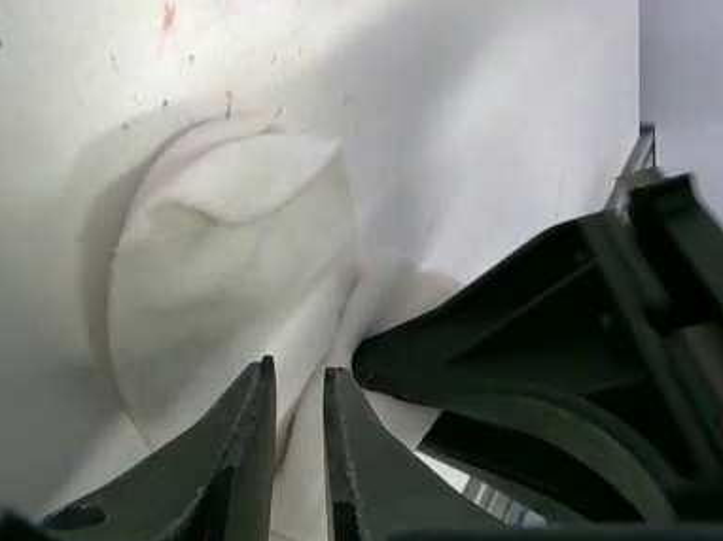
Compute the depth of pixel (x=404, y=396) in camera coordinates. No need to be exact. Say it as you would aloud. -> Two hundred three millimetres.
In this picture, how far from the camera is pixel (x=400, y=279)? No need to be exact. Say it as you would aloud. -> Two hundred fifty-four millimetres.
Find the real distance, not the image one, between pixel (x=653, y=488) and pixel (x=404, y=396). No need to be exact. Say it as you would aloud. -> Eighty-four millimetres.
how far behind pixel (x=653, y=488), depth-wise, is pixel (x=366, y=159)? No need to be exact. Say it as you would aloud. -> One hundred fourteen millimetres.
